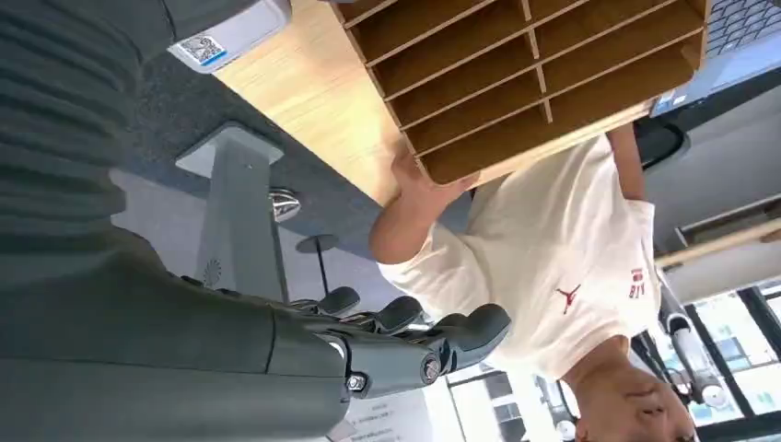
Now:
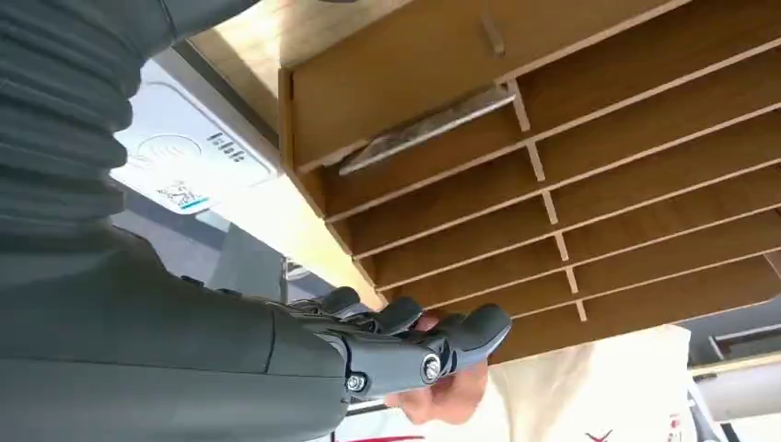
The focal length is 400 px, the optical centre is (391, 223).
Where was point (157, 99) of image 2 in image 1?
out of view
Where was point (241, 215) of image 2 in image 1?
[249, 85]
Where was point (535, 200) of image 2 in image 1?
[506, 8]
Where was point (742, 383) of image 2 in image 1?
[704, 267]
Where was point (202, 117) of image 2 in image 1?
out of view
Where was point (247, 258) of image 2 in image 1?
[235, 196]
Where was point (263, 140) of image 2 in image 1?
out of view
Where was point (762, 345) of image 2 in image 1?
[720, 231]
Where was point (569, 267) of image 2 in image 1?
[537, 64]
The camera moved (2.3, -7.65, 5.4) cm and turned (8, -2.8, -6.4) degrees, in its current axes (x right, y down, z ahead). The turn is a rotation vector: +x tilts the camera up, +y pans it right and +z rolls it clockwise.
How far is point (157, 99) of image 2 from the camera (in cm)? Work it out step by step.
In image 1: out of view, so can't triangulate
Depth by eye ≈ 18.1 cm
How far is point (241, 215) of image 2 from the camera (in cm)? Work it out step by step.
In image 1: (249, 85)
Lens distortion: small
With the camera's turn undone = (249, 85) rotated by (-8, 2.8, 6.4) degrees = (288, 134)
Parallax in y = 134 − 215 = -81 px
Pixels from centre = 134 − 223 = -89 px
Depth = (focal length × move down − pixels from centre × move ahead) ÷ parallax = (400 × (-7.65) − (-89) × 5.4) ÷ (-81) = (-3060 − (-480.6)) ÷ (-81) = -2579.4 ÷ (-81) = 31.8 cm
